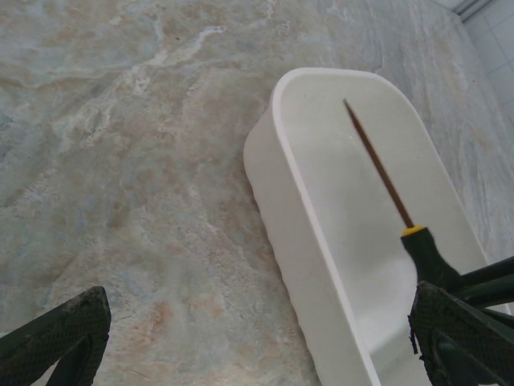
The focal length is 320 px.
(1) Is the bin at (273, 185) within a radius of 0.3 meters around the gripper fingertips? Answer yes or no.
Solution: yes
